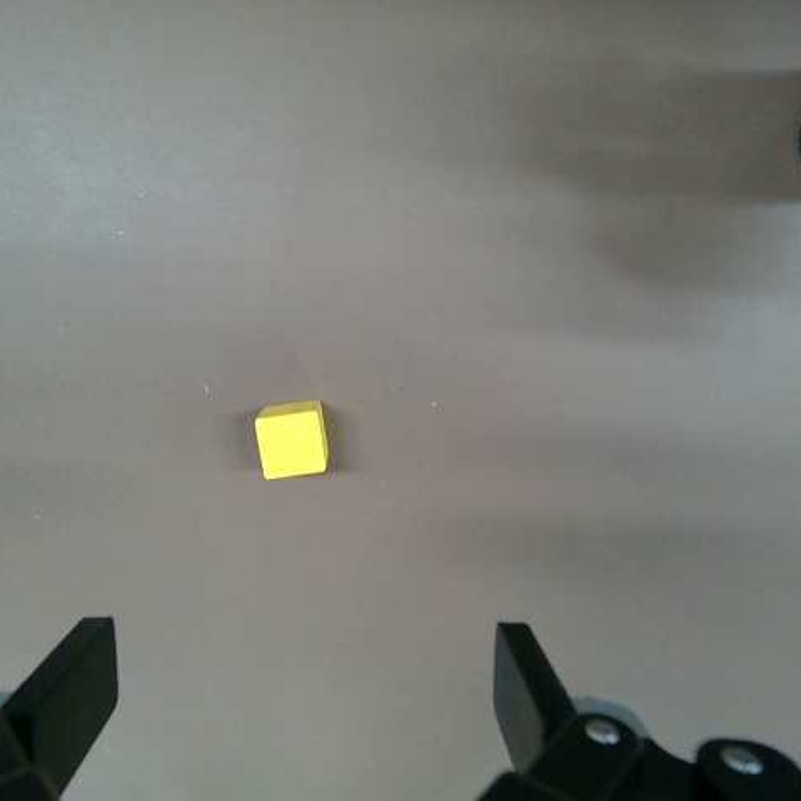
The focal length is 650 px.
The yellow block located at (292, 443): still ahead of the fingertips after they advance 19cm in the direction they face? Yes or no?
Yes
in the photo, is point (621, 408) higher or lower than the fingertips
Higher
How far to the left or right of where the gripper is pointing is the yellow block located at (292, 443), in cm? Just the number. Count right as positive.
-3.4
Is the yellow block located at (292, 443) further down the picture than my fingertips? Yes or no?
No
